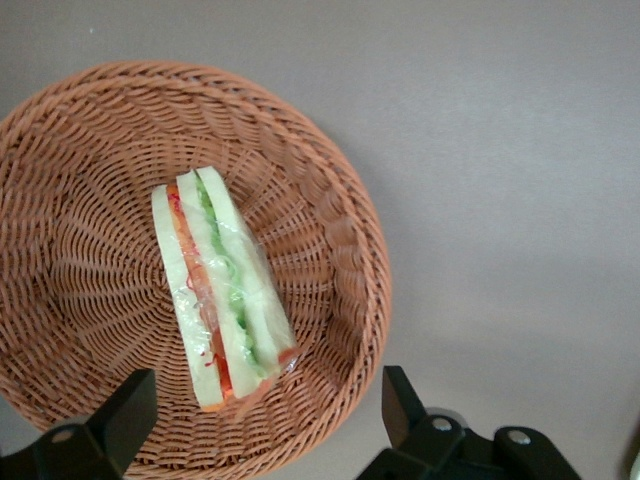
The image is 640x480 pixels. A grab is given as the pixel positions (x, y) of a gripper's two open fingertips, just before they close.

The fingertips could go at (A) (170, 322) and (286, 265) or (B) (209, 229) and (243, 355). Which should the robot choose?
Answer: A

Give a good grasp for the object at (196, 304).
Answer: [[171, 303], [275, 257]]

